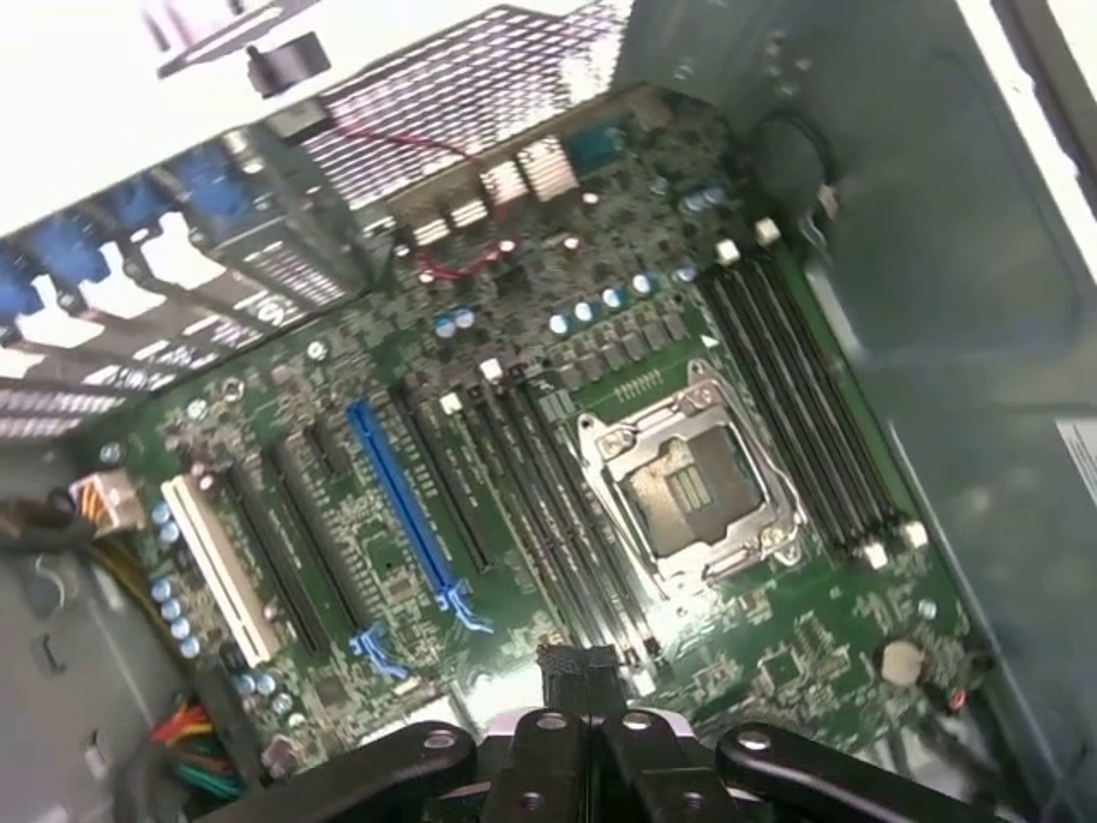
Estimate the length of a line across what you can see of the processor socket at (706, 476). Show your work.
Real size ~ 7.4 cm
Opposite edges: (621, 529), (763, 442)
Size in pixels = sqrt((763 - 621)**2 + (529 - 442)**2) = 167 px
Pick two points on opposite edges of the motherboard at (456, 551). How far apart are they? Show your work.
Real size ~ 31.2 cm
Opposite edges: (214, 666), (846, 368)
Size in pixels = sqrt((846 - 214)**2 + (666 - 368)**2) = 699 px
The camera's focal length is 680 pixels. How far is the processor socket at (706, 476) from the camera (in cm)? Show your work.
Depth = focal length * real size / size in pixels = 680 * 7.4 / 167 = 30.1 cm
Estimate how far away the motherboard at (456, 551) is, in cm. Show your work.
Depth = focal length * real size / size in pixels = 680 * 31.2 / 699 = 30.4 cm
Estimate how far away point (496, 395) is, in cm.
29.8
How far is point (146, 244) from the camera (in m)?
0.189
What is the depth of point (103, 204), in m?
0.178
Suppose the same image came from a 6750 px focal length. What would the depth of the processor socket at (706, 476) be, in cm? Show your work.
Depth = focal length * real size / size in pixels = 6750 * 7.4 / 167 = 299.1 cm
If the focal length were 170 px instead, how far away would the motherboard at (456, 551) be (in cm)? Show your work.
Depth = focal length * real size / size in pixels = 170 * 31.2 / 699 = 7.6 cm
